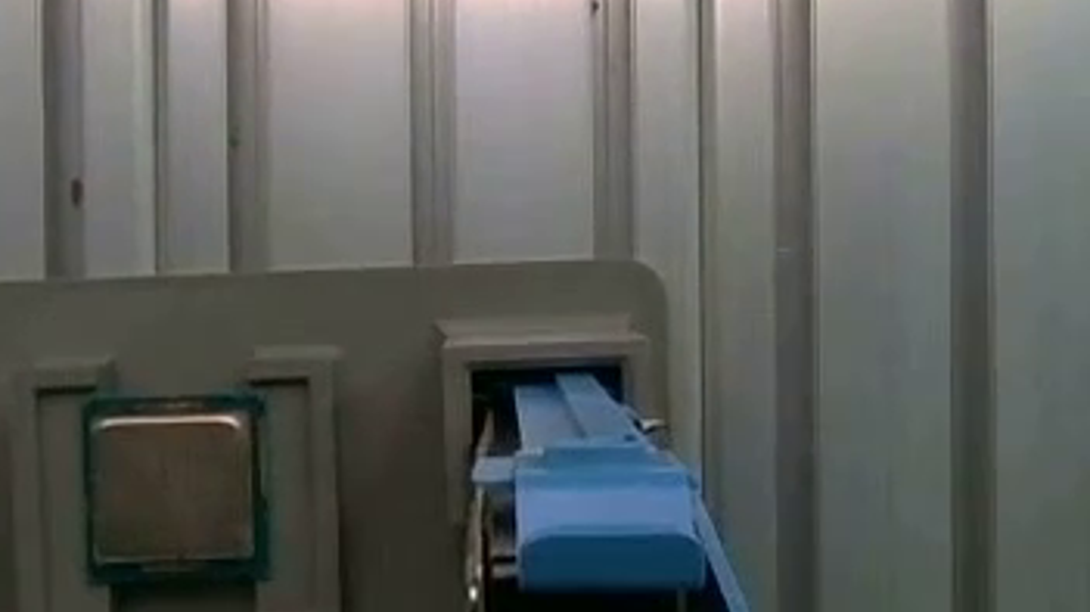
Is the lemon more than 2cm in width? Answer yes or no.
Not visible
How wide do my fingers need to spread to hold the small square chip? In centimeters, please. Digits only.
3.6
